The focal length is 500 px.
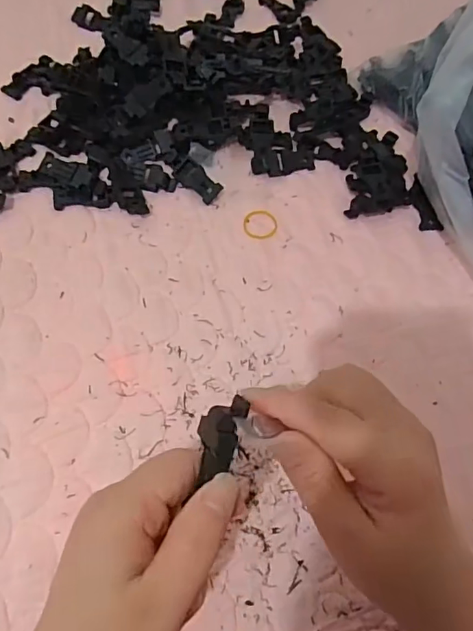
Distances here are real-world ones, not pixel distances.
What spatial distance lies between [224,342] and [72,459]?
125mm

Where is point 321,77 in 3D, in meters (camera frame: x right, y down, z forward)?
(0.085, -0.238, 0.496)

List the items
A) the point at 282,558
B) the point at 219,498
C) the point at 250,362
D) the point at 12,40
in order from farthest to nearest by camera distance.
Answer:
the point at 12,40, the point at 250,362, the point at 282,558, the point at 219,498

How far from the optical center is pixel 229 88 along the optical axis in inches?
18.34

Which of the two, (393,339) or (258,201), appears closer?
(393,339)

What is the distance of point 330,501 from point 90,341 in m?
0.210

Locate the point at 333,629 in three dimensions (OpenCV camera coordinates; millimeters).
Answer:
(54, 175, 276)

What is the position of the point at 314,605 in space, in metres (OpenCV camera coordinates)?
(0.045, 0.164, 0.281)

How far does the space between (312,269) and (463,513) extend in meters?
0.197

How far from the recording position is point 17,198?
402 millimetres

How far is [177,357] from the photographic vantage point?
345 mm

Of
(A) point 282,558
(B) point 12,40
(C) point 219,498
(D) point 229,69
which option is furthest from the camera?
(B) point 12,40

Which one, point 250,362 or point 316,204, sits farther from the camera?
point 316,204

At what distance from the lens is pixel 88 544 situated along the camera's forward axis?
7.45 inches

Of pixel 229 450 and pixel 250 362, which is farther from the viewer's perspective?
pixel 250 362

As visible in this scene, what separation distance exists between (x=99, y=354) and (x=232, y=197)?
174 millimetres

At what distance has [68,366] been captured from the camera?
0.338m

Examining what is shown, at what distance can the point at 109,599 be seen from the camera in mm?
179

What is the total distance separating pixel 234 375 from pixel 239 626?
14.6 cm

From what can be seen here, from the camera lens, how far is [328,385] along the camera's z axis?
0.224m

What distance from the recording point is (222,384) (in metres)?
0.335

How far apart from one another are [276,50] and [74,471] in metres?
0.434

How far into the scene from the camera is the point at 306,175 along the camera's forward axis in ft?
1.437
